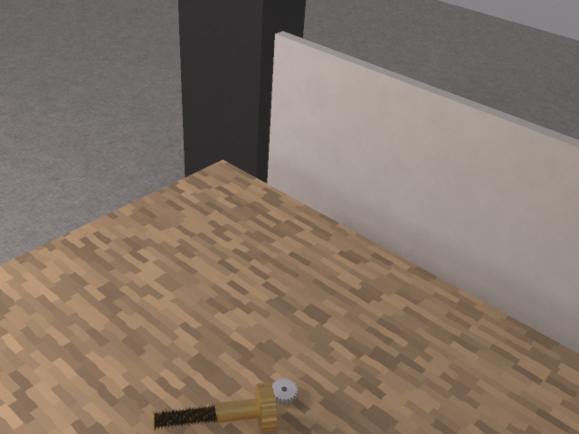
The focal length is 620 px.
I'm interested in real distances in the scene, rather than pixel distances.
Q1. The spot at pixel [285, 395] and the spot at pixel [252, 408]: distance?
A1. 5.5cm

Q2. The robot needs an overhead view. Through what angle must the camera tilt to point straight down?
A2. 54°

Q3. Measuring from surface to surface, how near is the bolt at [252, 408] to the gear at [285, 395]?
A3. 0.9cm

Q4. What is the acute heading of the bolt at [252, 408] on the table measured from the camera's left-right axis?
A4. 11°

